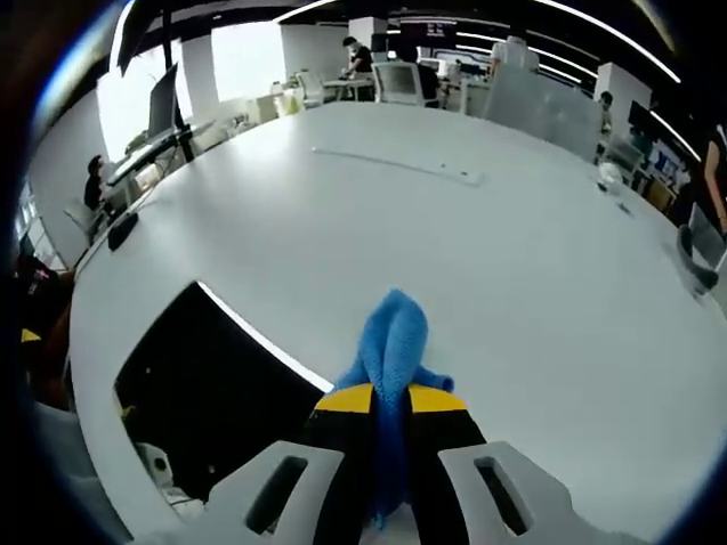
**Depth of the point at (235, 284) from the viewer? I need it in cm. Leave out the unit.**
18.8

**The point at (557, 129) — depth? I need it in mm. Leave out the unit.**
527

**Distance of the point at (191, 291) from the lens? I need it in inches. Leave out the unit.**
7.1

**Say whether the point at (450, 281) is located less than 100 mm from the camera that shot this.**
No.

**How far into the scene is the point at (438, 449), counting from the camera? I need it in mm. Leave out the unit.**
55

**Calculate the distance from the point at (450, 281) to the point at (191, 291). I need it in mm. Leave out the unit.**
226

